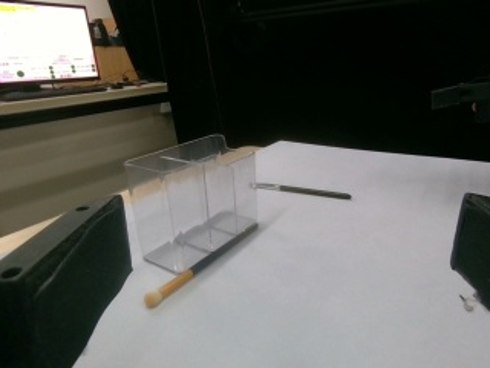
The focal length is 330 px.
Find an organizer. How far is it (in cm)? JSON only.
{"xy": [190, 180], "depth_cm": 29.1}
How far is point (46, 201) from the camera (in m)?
1.43
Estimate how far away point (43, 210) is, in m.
1.43
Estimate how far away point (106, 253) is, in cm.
7.6
